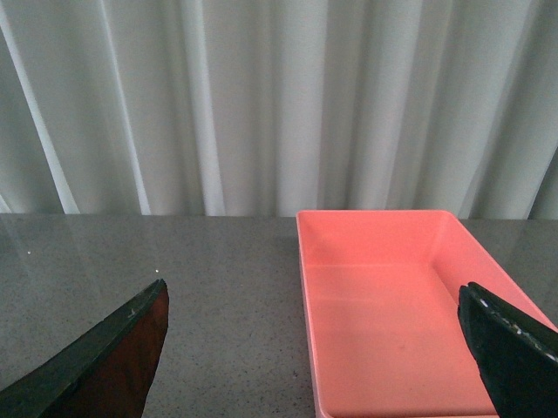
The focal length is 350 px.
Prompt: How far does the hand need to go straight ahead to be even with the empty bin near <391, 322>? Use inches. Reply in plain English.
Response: Something like 10.2 inches.

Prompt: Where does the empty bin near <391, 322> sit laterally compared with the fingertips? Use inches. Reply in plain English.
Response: Maybe 5.7 inches to the right.

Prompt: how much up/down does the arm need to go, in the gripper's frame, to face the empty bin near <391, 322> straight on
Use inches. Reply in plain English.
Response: Nudge it 11.7 inches down.

